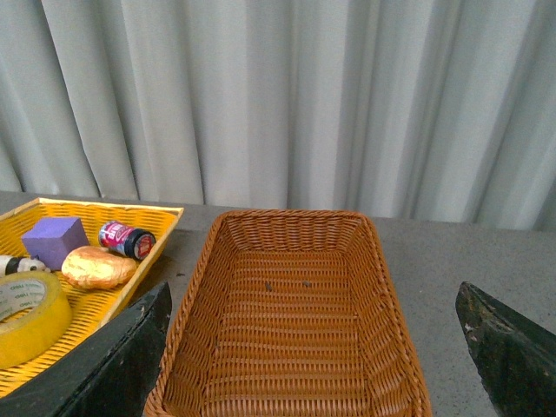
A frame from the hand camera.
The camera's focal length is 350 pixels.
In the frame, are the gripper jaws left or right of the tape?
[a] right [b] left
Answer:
[a]
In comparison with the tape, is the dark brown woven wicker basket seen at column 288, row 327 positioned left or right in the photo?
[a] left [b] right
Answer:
[b]
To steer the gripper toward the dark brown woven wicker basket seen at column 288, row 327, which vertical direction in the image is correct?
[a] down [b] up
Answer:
[a]
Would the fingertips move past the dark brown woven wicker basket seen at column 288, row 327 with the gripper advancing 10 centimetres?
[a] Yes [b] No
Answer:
[b]
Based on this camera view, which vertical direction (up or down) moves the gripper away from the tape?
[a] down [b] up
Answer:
[b]
